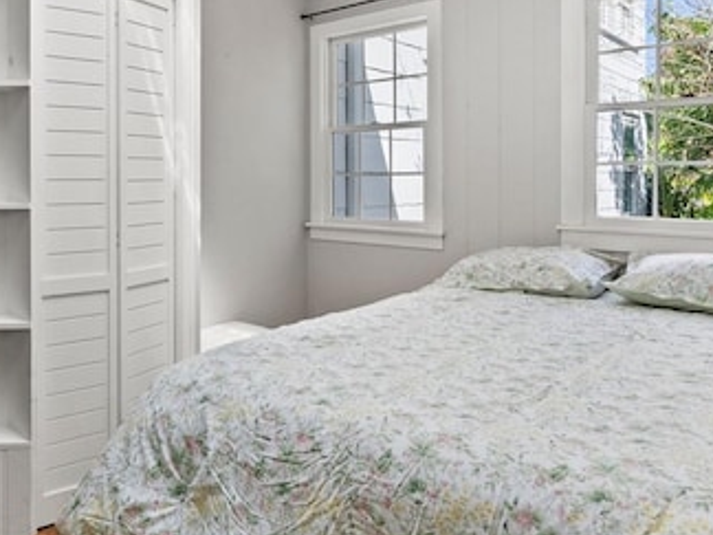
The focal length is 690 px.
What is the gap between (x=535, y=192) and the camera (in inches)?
141

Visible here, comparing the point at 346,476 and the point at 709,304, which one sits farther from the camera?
the point at 709,304

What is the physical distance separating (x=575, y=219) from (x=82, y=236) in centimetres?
232

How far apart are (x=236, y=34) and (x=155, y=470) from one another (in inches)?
109

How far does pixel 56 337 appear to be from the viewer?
96.1 inches

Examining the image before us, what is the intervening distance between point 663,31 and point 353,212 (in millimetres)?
2003

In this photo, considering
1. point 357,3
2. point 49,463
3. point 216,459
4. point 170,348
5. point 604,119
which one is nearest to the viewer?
point 216,459

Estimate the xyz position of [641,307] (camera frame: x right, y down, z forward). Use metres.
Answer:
(1.12, 0.14, 2.91)

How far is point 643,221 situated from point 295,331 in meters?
1.91

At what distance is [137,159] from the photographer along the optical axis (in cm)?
265

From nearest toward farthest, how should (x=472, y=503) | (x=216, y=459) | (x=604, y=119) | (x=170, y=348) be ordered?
(x=472, y=503), (x=216, y=459), (x=170, y=348), (x=604, y=119)

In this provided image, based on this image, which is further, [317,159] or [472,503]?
[317,159]

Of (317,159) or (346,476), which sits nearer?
(346,476)

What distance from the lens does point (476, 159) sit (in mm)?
3769

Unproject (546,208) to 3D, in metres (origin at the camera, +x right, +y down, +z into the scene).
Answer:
(0.94, -0.31, 3.56)

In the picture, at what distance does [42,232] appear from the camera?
92.9 inches

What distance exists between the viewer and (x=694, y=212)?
330cm

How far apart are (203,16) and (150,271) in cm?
167

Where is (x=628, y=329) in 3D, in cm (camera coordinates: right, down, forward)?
(92, 20, 252)

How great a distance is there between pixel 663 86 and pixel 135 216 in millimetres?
2505

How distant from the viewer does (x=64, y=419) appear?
8.21 ft

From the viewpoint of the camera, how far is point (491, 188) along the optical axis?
3.73 meters

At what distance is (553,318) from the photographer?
2686 millimetres
